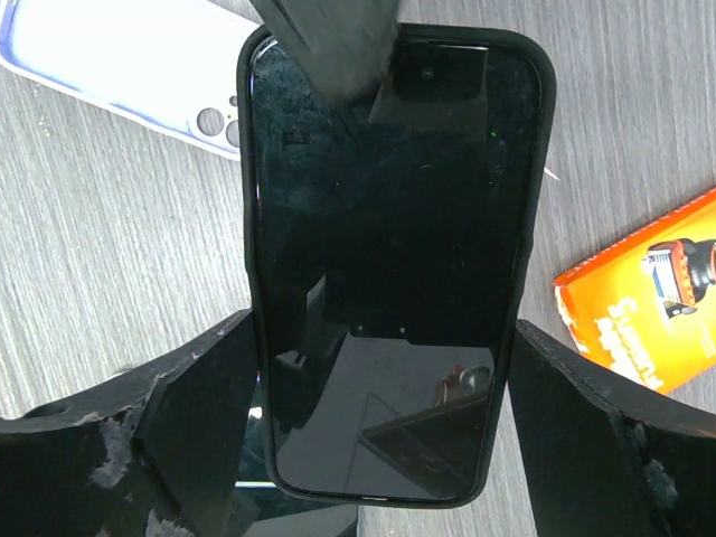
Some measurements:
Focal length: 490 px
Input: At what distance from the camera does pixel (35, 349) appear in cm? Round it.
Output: 31 cm.
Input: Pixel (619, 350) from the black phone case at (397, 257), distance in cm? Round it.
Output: 24 cm.
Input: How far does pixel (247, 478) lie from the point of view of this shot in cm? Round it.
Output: 32 cm.
